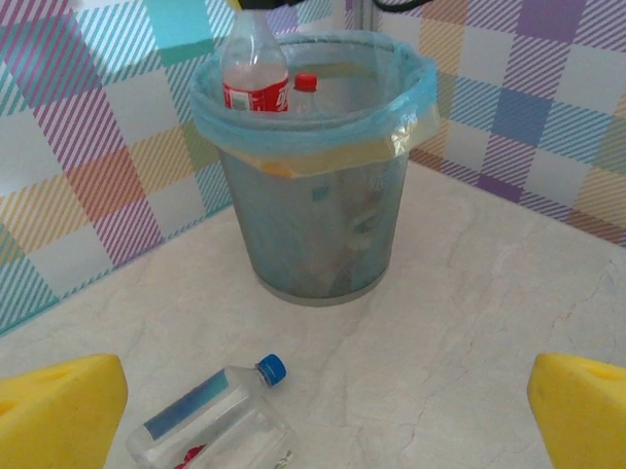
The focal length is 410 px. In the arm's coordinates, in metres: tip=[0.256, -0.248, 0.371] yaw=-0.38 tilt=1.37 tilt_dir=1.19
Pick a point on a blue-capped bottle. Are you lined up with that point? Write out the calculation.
Blue-capped bottle: at (222, 423)
Spot straight below the gripper: below the picture
Gap right in the picture ≈ -0.108 m
Gap up in the picture ≈ 0.142 m
Picture right, in the arm's axes = (cos(yaw), sin(yaw)) = (cos(-0.38), sin(-0.38)) = (0.929, -0.371)
Picture up, in the arm's axes = (-sin(yaw), cos(yaw)) = (0.371, 0.929)
Move = gap right × picture right + gap up × picture up = -0.108 × (0.929, -0.371) + 0.142 × (0.371, 0.929) = (-0.048, 0.172) m
Target = tip + move = (0.256, -0.248) + (-0.048, 0.172) = (0.208, -0.076) m
Distance to move = √((-0.048)² + 0.172²) = 0.179 m
Lined up (within 0.02 m)? 0.179 ≥ 0.02, so no
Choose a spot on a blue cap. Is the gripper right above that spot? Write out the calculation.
Blue cap: at (271, 366)
Spot straight below the gripper: below the picture
Gap right in the picture ≈ -0.067 m
Gap up in the picture ≈ 0.203 m
Picture right, in the arm's axes = (cos(yaw), sin(yaw)) = (cos(-0.38), sin(-0.38)) = (0.929, -0.371)
Picture up, in the arm's axes = (-sin(yaw), cos(yaw)) = (0.371, 0.929)
Move = gap right × picture right + gap up × picture up = -0.067 × (0.929, -0.371) + 0.203 × (0.371, 0.929) = (0.013, 0.213) m
Target = tip + move = (0.256, -0.248) + (0.013, 0.213) = (0.269, -0.035) m
Distance to move = √(0.013² + 0.213²) = 0.213 m
Lined up (within 0.02 m)? 0.213 ≥ 0.02, so no
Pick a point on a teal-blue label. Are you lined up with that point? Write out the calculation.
Teal-blue label: at (202, 394)
Spot straight below the gripper: below the picture
Gap right in the picture ≈ -0.134 m
Gap up in the picture ≈ 0.168 m
Picture right, in the arm's axes = (cos(yaw), sin(yaw)) = (cos(-0.38), sin(-0.38)) = (0.929, -0.371)
Picture up, in the arm's axes = (-sin(yaw), cos(yaw)) = (0.371, 0.929)
Move = gap right × picture right + gap up × picture up = -0.134 × (0.929, -0.371) + 0.168 × (0.371, 0.929) = (-0.062, 0.206) m
Target = tip + move = (0.256, -0.248) + (-0.062, 0.206) = (0.194, -0.042) m
Distance to move = √((-0.062)² + 0.206²) = 0.215 m
Lined up (within 0.02 m)? 0.215 ≥ 0.02, so no
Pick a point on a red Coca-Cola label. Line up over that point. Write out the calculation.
Red Coca-Cola label: at (271, 99)
Spot straight below the gripper: below the picture
Gap right in the picture ≈ -0.049 m
Gap up in the picture ≈ 0.317 m
Picture right, in the arm's axes = (cos(yaw), sin(yaw)) = (cos(-0.38), sin(-0.38)) = (0.929, -0.371)
Picture up, in the arm's axes = (-sin(yaw), cos(yaw)) = (0.371, 0.929)
Move = gap right × picture right + gap up × picture up = -0.049 × (0.929, -0.371) + 0.317 × (0.371, 0.929) = (0.072, 0.313) m
Target = tip + move = (0.256, -0.248) + (0.072, 0.313) = (0.328, 0.065) m
Distance to move = √(0.072² + 0.313²) = 0.321 m
Lined up already (within 0.02 m)? 0.321 ≥ 0.02, so no
